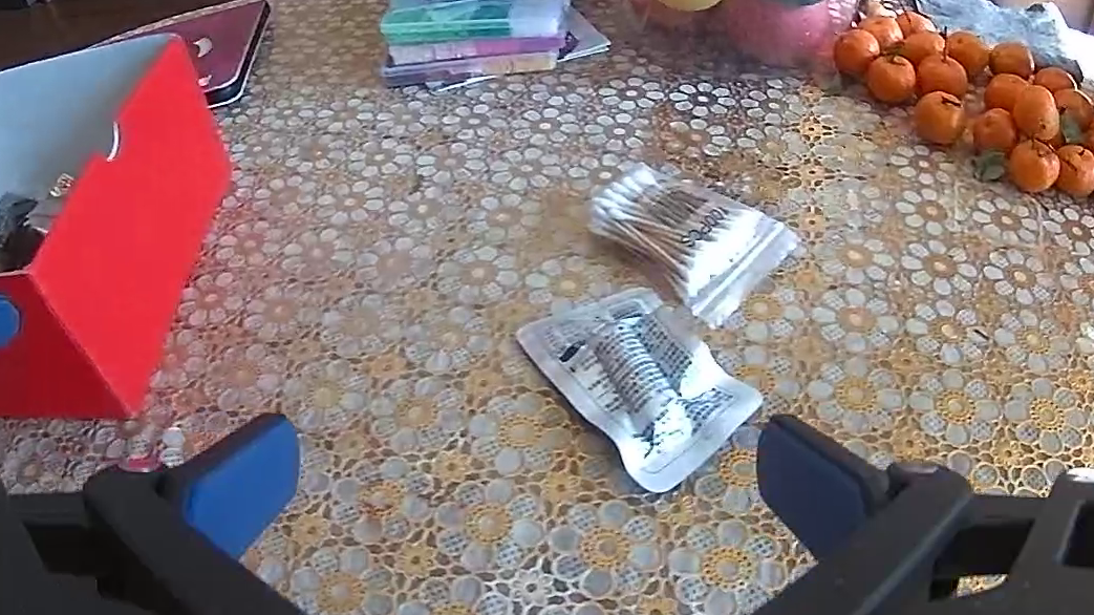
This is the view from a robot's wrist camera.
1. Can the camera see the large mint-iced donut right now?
no
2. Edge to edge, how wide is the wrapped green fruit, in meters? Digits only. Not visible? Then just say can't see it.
can't see it
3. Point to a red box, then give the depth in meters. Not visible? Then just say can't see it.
(78, 238), 0.323 meters
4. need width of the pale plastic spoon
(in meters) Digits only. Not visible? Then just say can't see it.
can't see it
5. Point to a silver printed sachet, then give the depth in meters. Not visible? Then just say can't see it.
(639, 383), 0.328 meters
